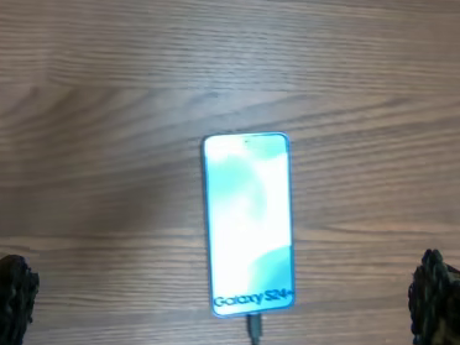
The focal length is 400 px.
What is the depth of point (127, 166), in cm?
33.8
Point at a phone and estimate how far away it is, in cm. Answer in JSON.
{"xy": [245, 158], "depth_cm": 34.7}
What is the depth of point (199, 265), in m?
0.35
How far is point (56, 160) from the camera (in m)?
0.33
